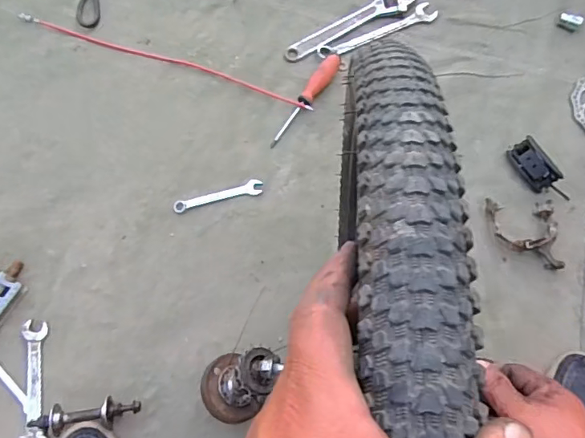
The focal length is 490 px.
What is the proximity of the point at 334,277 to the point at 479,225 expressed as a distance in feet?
2.044

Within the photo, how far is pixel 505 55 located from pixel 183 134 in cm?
58.8

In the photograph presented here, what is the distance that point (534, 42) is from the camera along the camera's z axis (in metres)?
0.895

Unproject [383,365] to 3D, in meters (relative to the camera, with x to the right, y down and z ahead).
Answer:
(0.033, 0.053, 0.176)

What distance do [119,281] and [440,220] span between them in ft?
2.021

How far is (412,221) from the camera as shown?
192mm

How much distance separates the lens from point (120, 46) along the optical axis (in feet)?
2.752

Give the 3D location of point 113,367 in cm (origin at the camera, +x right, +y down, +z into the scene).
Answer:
(-24.9, 20.7, 67.7)

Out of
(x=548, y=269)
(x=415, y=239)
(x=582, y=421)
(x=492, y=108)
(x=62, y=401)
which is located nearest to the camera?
(x=415, y=239)

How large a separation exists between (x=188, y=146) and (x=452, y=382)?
687 millimetres

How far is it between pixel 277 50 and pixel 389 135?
69.6 centimetres

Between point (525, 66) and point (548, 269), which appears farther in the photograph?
point (525, 66)

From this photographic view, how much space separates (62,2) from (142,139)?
0.997 feet

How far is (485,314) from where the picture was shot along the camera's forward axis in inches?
28.68

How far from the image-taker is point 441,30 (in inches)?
35.54

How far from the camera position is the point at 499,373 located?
0.402 m

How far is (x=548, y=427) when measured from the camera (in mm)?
357

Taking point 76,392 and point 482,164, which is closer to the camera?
point 76,392

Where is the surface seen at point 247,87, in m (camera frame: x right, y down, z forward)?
(-0.077, -0.224, 0.832)

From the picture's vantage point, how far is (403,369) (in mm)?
172

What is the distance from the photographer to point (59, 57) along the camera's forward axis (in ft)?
2.681

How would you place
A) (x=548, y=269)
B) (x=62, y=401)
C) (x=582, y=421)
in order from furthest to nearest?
1. (x=548, y=269)
2. (x=62, y=401)
3. (x=582, y=421)
